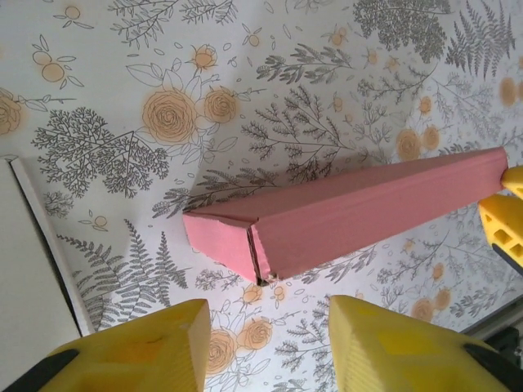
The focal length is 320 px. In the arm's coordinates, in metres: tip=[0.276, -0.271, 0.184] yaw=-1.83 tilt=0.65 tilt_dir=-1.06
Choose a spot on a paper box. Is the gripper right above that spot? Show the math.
Paper box: pixel (351, 212)
Going straight down, the gripper lands at: (163, 239)
Error right in the image ~ 0.063 m
Error up in the image ~ 0.025 m
Image right, in the arm's axes = (cos(yaw), sin(yaw)) = (cos(-1.83), sin(-1.83)) = (-0.256, -0.967)
Image up, in the arm's axes = (-sin(yaw), cos(yaw)) = (0.967, -0.256)
Move = error right * image right + error up * image up = 0.063 * (-0.256, -0.967) + 0.025 * (0.967, -0.256) = (0.008, -0.067) m
Target = tip + move = (0.276, -0.271) + (0.008, -0.067) = (0.284, -0.338) m
Length of the move = sqrt(0.008**2 + (-0.067)**2) = 0.067 m
Lined up (within 0.02 m)? 0.067 >= 0.02, so no
